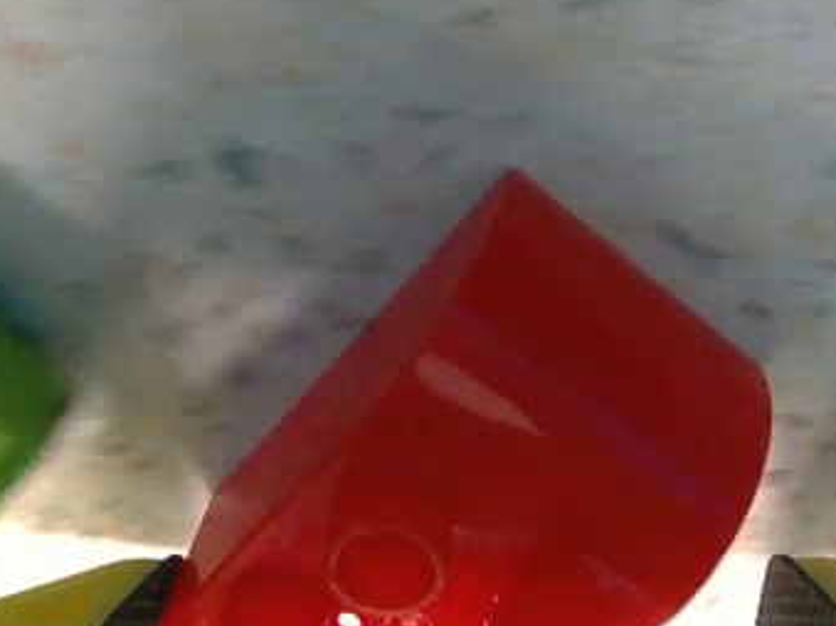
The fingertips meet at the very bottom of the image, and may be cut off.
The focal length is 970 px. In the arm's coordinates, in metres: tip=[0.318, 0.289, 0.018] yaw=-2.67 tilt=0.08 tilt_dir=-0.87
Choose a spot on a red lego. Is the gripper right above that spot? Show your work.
Red lego: at (516, 474)
Spot straight below the gripper: (476, 607)
Offset right in the image ≈ 0.003 m
Offset up in the image ≈ 0.024 m
Image right, in the arm's axes = (cos(yaw), sin(yaw)) = (cos(-2.67), sin(-2.67)) = (-0.891, -0.454)
Image up, in the arm's axes = (-sin(yaw), cos(yaw)) = (0.454, -0.891)
Move = offset right × image right + offset up × image up = 0.003 × (-0.891, -0.454) + 0.024 × (0.454, -0.891) = (0.008, -0.023) m
Target = tip + move = (0.318, 0.289) + (0.008, -0.023) = (0.326, 0.266) m
Length of the move = √(0.008² + (-0.023)²) = 0.024 m
Lined up (within 0.02 m)? 0.024 ≥ 0.02, so no
